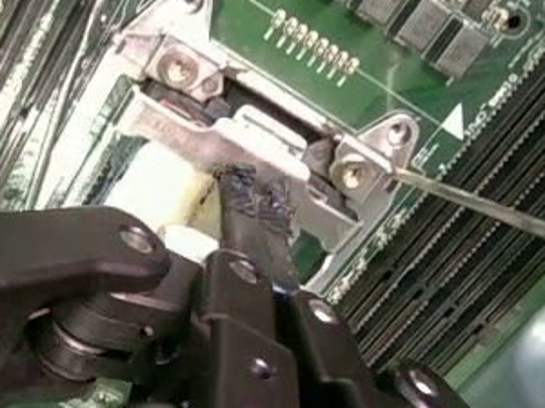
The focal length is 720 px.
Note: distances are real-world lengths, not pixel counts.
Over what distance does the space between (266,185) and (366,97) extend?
0.030m

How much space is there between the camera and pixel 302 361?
0.366 ft

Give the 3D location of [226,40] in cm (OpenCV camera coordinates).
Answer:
(-1.0, -3.5, 15.9)

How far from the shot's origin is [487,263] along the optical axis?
0.607 feet

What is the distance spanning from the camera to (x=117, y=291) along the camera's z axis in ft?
0.347

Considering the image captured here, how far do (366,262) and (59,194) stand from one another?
7.8 cm

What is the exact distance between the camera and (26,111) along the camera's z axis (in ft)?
0.519

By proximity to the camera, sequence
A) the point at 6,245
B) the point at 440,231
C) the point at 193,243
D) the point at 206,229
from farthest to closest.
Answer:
the point at 440,231 > the point at 206,229 > the point at 193,243 > the point at 6,245

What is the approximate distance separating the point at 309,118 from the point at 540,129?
5.3 cm

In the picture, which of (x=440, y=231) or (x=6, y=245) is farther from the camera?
(x=440, y=231)

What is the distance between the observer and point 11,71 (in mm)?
154

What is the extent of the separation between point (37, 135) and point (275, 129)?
0.054 m

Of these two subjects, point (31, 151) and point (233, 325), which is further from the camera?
point (31, 151)

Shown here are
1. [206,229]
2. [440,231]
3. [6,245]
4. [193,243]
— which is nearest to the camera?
[6,245]

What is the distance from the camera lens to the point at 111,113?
16.1 centimetres

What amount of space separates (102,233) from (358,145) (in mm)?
75

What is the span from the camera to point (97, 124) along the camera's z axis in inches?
6.36

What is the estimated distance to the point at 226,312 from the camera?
10.4 centimetres

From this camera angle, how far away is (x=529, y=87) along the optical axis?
16.9 cm

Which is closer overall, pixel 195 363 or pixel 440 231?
pixel 195 363

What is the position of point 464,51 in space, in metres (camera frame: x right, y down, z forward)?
(0.039, -0.031, 0.159)

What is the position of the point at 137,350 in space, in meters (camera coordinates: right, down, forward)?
(-0.021, 0.023, 0.110)

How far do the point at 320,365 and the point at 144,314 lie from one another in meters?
0.028
